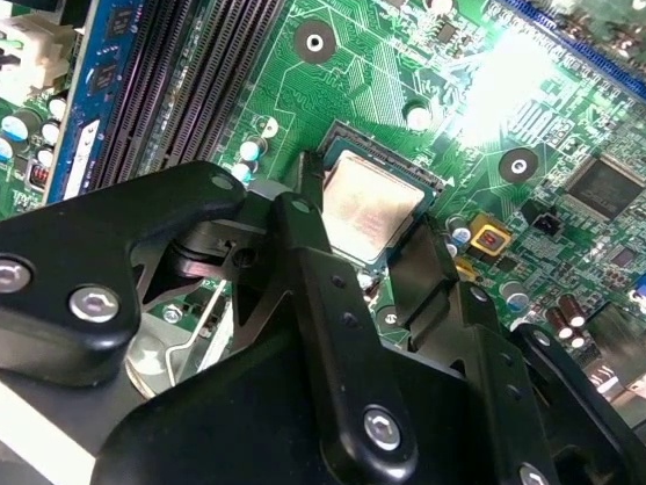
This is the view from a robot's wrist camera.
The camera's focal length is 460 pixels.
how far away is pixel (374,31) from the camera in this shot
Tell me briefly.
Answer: From the viewpoint of this photo, pixel (374,31) is 12.9 cm away.
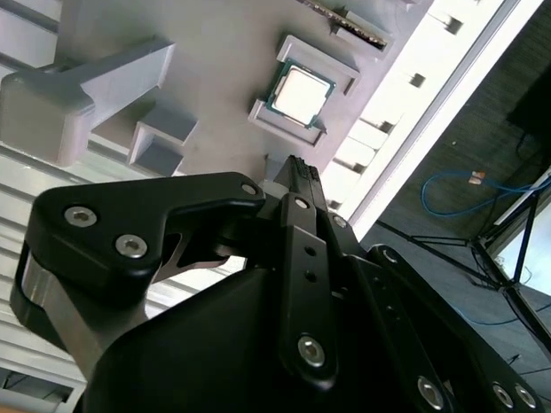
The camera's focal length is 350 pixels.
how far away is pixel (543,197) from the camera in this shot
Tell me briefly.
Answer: From the viewpoint of this photo, pixel (543,197) is 114.8 cm away.
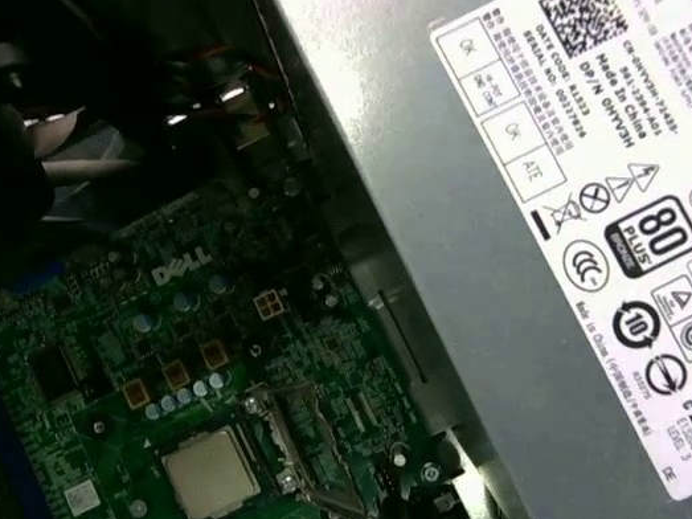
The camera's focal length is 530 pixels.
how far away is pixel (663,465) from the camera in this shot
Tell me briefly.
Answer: From the viewpoint of this photo, pixel (663,465) is 7.7 cm away.
